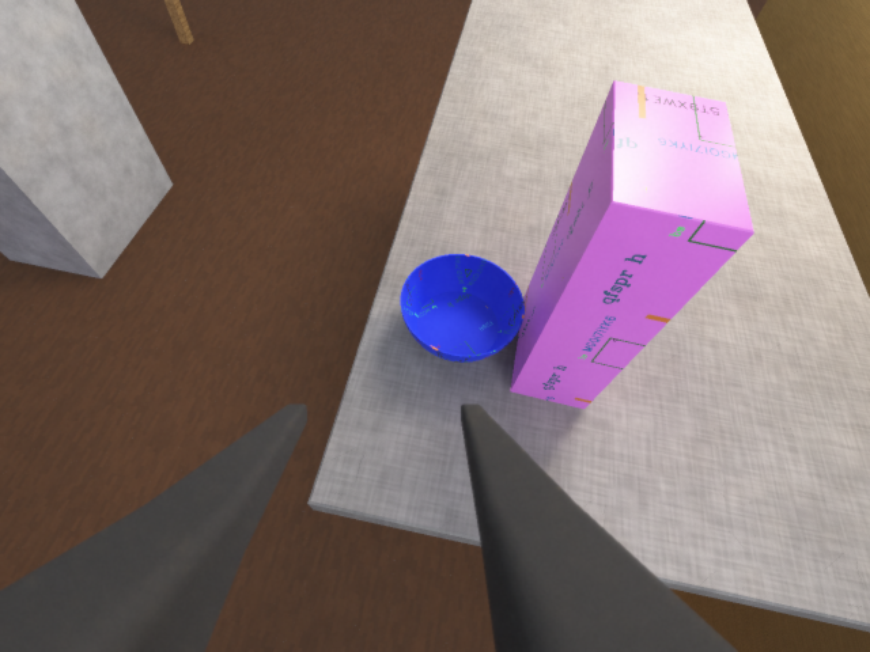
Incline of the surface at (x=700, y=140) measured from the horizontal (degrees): 0
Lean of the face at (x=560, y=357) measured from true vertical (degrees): 0
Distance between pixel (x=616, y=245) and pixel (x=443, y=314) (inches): 8.5
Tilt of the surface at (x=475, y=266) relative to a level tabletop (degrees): 74
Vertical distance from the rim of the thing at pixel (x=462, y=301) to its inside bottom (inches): 1.5
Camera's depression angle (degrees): 58
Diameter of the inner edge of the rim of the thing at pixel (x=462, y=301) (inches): 4.1
